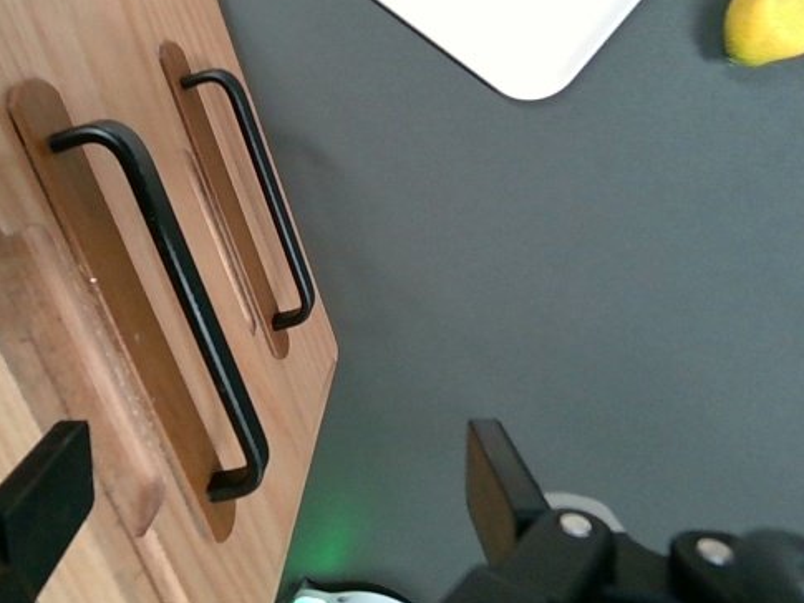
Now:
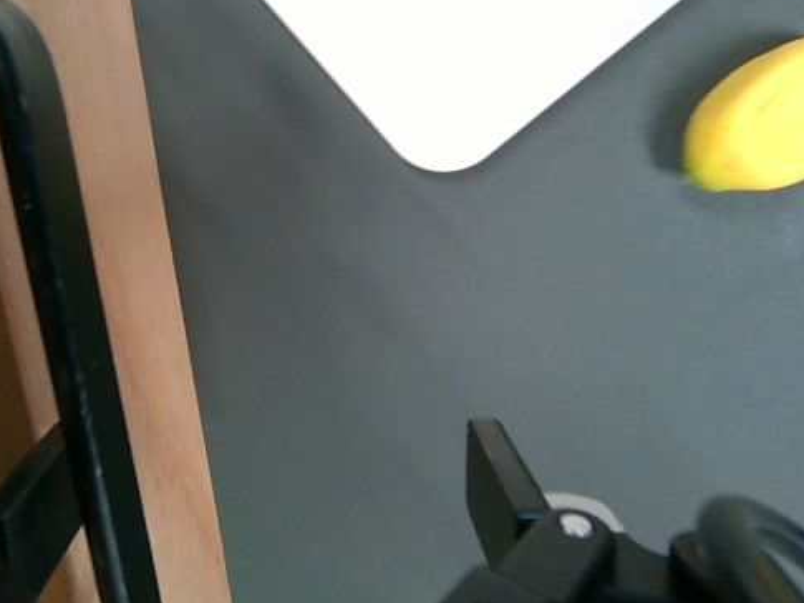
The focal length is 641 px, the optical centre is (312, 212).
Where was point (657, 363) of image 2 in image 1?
[732, 211]
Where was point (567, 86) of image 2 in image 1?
[625, 12]
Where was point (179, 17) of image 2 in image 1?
[301, 23]
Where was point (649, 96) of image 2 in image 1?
[689, 5]
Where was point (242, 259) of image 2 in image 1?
[384, 205]
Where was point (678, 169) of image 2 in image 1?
[725, 56]
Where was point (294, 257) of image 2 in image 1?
[427, 194]
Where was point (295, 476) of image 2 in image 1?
[456, 371]
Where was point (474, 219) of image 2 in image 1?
[568, 131]
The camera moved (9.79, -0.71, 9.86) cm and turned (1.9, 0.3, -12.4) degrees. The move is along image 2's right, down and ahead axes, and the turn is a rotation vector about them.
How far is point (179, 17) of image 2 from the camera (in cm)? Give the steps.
Same point in image 1: (301, 23)
Lens distortion: small
With the camera's turn undone = (301, 23) rotated by (-1.9, -0.3, 12.4) degrees = (336, 47)
Parallax in x = 336 - 179 = 157 px
Pixels from centre = 336 - 312 = 24 px
Depth = (focal length * move right - pixels from centre * move ahead) / parallax = (641 * 9.79 - 24 * 9.86) / 157 = (6275.39 - 236.64) / 157 = 6038.75 / 157 = 38.5 cm
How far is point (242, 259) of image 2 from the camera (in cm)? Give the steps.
Same point in image 1: (384, 205)
Lens distortion: small
With the camera's turn undone = (384, 205) rotated by (-1.9, -0.3, 12.4) degrees = (378, 241)
Parallax in x = 378 - 242 = 136 px
Pixels from centre = 378 - 312 = 66 px
Depth = (focal length * move right - pixels from centre * move ahead) / parallax = (641 * 9.79 - 66 * 9.86) / 136 = (6275.39 - 650.76) / 136 = 5624.63 / 136 = 41.4 cm
